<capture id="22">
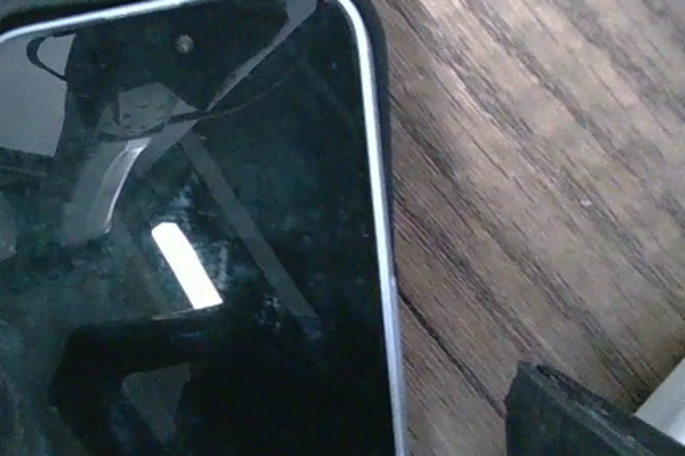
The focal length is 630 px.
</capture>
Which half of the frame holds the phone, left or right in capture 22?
Left.
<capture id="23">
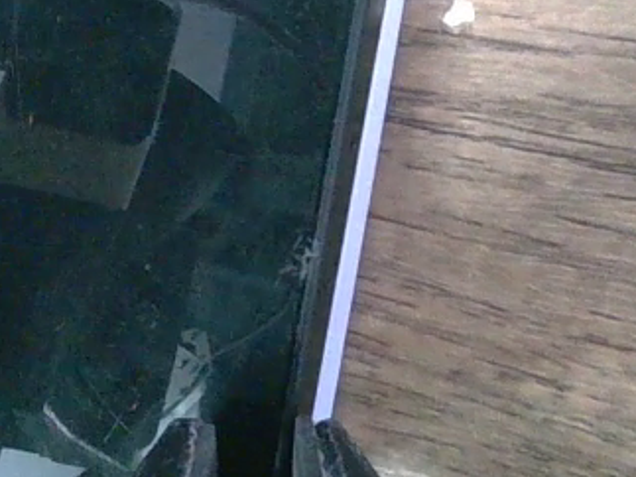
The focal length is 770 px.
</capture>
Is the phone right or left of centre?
Left.
